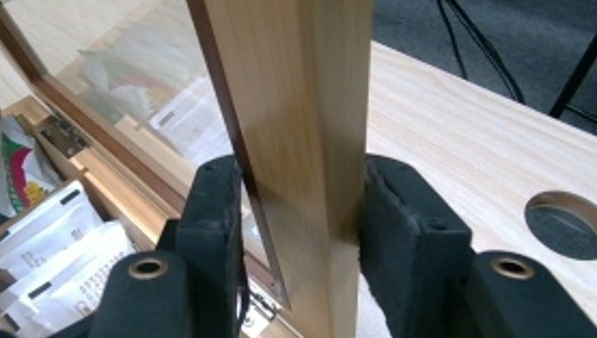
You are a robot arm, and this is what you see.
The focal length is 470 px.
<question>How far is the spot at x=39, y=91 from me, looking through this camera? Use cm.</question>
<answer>~25.3 centimeters</answer>
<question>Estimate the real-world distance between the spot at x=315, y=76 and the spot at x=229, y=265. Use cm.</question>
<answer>~3.3 centimeters</answer>
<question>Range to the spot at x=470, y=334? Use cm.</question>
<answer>~7.2 centimeters</answer>
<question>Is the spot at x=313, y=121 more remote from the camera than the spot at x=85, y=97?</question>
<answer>No</answer>
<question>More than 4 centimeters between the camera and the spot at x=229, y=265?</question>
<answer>Yes</answer>
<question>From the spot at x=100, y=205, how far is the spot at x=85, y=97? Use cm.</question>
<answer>~5.5 centimeters</answer>
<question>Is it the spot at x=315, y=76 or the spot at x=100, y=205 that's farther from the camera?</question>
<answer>The spot at x=100, y=205</answer>
